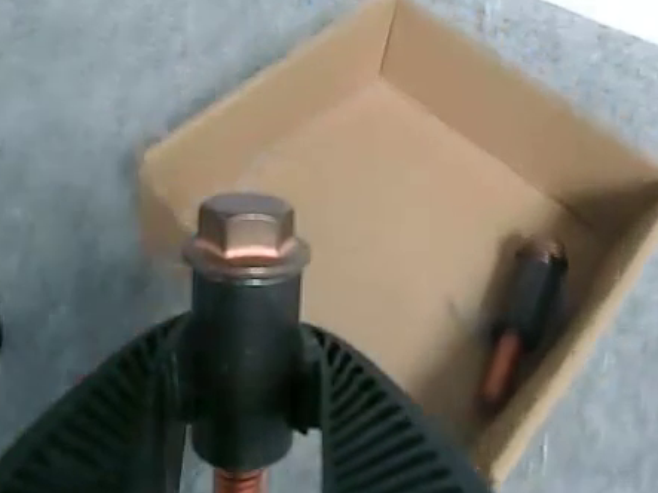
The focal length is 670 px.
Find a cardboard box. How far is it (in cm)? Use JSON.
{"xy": [419, 156], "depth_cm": 32.6}
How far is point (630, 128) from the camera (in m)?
0.366
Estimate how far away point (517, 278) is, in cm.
27.9
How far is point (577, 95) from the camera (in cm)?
37.7
